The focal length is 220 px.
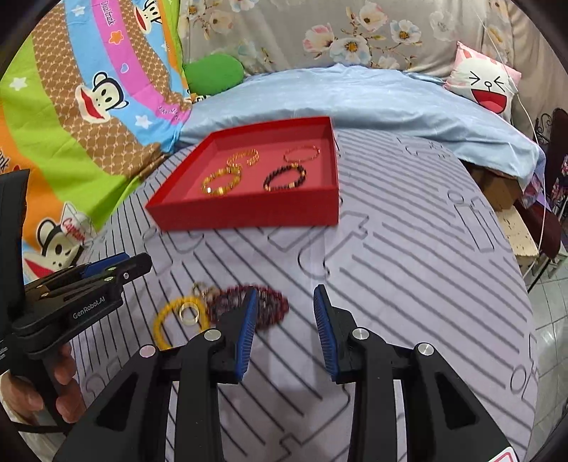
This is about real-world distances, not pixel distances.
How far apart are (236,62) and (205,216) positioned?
121.4 cm

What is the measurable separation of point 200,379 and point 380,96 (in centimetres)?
71.1

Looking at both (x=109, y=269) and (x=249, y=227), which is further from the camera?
(x=249, y=227)

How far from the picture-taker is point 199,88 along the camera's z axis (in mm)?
866

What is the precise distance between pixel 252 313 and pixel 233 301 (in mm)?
95

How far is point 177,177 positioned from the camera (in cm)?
30.7

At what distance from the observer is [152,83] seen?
21.62 inches

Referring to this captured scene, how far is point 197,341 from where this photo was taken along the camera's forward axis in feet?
0.236

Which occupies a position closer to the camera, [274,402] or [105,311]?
[105,311]

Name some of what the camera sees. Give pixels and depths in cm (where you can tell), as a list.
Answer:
- dark red bead bracelet (270,306)
- red tray (249,213): 23.2 cm
- yellow bead bracelet (181,313)

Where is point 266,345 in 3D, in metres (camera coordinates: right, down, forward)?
(-0.015, 0.086, 0.162)

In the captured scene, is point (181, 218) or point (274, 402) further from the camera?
point (181, 218)

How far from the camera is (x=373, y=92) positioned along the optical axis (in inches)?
20.91

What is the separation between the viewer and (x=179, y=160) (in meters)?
0.463

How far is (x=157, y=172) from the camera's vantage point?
44.5 centimetres

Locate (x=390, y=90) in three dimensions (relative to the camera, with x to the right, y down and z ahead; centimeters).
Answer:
(35.6, -50.2, 55.5)

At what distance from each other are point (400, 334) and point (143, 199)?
17.89 inches

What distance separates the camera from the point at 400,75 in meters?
0.765
